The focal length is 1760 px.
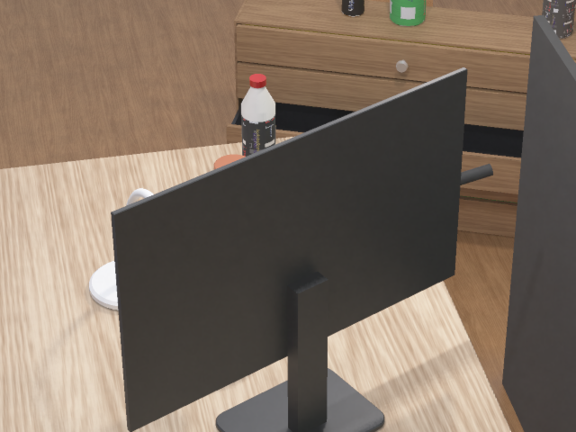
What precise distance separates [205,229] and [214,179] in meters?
0.075

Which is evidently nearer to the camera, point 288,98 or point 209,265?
point 209,265

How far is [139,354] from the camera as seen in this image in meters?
2.383

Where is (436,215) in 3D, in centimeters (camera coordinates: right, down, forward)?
(22.2, -0.1, 264.0)

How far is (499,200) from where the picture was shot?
4212 mm

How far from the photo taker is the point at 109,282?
294.4cm

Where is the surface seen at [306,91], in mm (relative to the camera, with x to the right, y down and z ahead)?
(44, -294, 4159)

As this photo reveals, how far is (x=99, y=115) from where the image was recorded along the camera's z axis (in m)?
4.741

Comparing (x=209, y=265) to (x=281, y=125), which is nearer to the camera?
(x=209, y=265)

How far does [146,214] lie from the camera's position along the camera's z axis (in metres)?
2.268

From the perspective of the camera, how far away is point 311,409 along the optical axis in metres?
2.631

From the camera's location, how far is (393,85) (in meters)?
4.096

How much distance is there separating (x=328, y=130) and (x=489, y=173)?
776 mm

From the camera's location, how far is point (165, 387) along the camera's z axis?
2.447m

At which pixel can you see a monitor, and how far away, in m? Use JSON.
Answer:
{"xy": [288, 262], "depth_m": 2.483}

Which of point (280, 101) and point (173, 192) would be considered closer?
point (173, 192)

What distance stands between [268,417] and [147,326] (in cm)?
38.3

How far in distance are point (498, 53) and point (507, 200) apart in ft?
1.304
